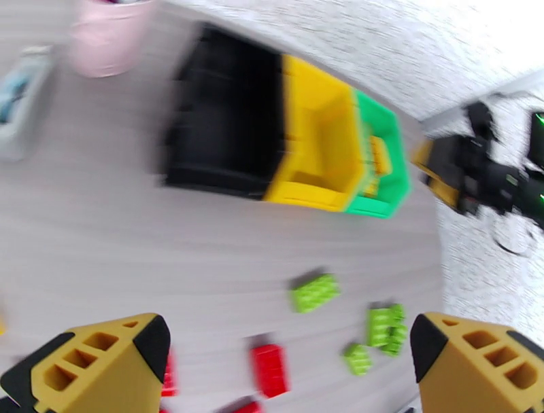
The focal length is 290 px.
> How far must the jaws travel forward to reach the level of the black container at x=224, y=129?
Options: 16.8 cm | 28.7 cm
28.7 cm
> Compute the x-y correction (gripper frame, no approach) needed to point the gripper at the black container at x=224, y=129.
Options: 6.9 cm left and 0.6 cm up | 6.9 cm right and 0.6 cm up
6.9 cm left and 0.6 cm up
